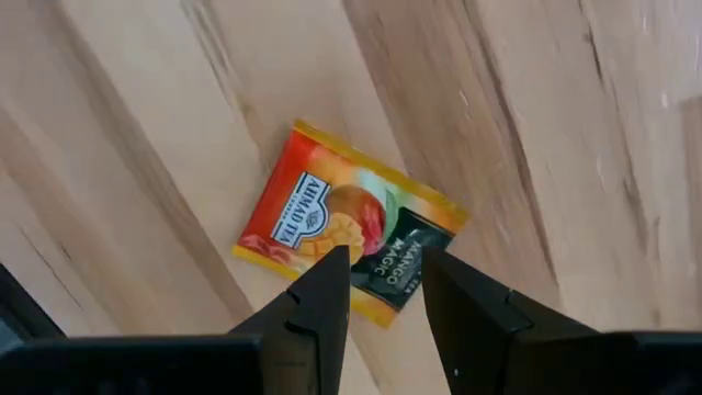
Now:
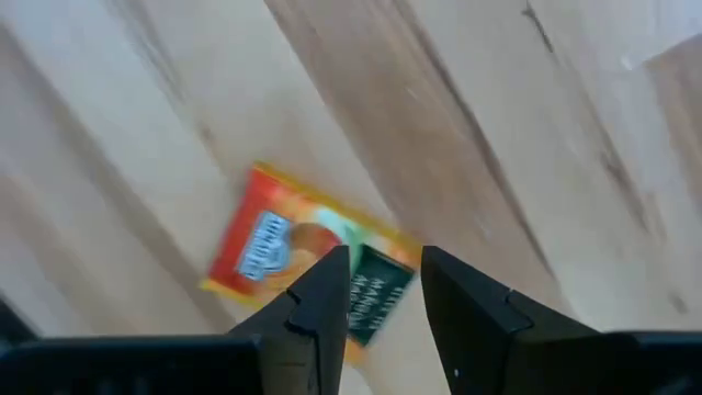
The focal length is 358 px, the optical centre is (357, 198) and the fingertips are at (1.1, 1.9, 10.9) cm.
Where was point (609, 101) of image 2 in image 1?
[640, 133]
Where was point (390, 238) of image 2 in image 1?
[430, 202]
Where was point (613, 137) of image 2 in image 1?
[635, 165]
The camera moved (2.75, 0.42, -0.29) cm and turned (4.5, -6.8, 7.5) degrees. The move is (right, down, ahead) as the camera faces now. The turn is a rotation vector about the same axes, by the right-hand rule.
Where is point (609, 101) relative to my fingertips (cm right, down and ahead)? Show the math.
Same point in image 1: (640, 133)
Lens distortion: small
Without the rotation = (640, 133) rotated by (-4.5, 6.8, -7.5) degrees = (700, 114)
Parallax in x = 700 - 609 = 91 px
Pixels from centre = 700 - 357 = 343 px
Depth = (focal length * move right - pixels from centre * move ahead) / parallax = (358 * 2.75 - 343 * (-0.29)) / 91 = (984.5 - (-99.47)) / 91 = 1083.97 / 91 = 11.9 cm
Right of the camera = (x - centre x) * depth / focal length = (609 - 357) * 11.9 / 358 = 8.4 cm
Down from the camera = (y - centre y) * depth / focal length = (101 - 198) * 11.9 / 358 = -3.2 cm
From the fingertips = (right, down, depth) - fingertips = (8.4, -3.2, 11.9) - (1.1, 1.9, 10.9) = (7.3, -5.1, 1.0) cm
Is that point where the fingertips would close? no
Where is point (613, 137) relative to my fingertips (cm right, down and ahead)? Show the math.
Same point in image 1: (635, 165)
Lens distortion: small
Without the rotation = (635, 165) rotated by (-4.5, 6.8, -7.5) degrees = (702, 149)
Parallax in x = 702 - 613 = 89 px
Pixels from centre = 702 - 357 = 345 px
Depth = (focal length * move right - pixels from centre * move ahead) / parallax = (358 * 2.75 - 345 * (-0.29)) / 89 = (984.5 - (-100.05)) / 89 = 1084.55 / 89 = 12.2 cm
Right of the camera = (x - centre x) * depth / focal length = (613 - 357) * 12.2 / 358 = 8.7 cm
Down from the camera = (y - centre y) * depth / focal length = (137 - 198) * 12.2 / 358 = -2.1 cm
From the fingertips = (right, down, depth) - fingertips = (8.7, -2.1, 12.2) - (1.1, 1.9, 10.9) = (7.6, -4.0, 1.3) cm
Is that point where the fingertips would close? no
